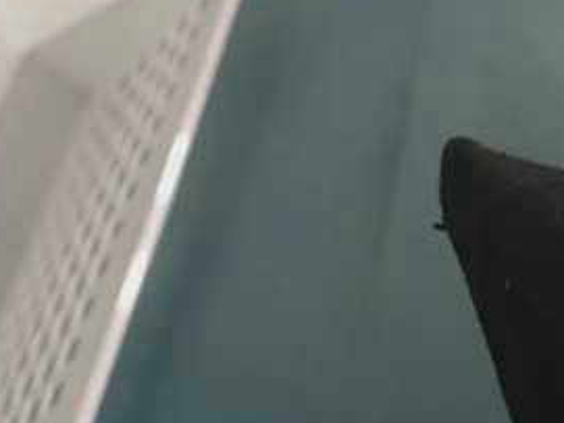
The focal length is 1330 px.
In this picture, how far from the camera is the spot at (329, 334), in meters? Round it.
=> approx. 0.57 m
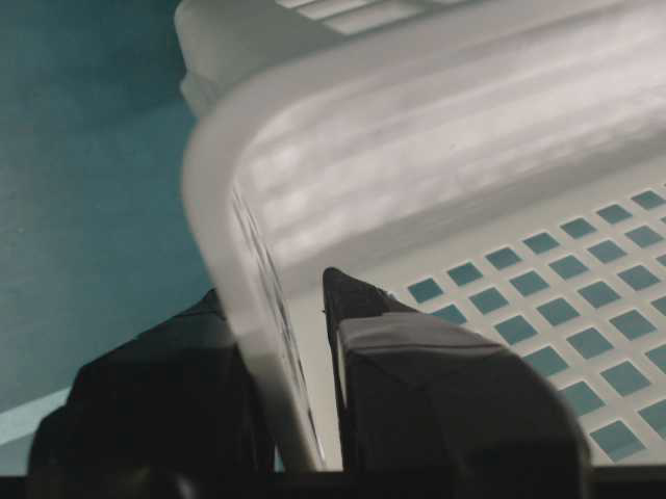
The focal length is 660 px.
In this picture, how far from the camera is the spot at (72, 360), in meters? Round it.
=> approx. 0.23 m
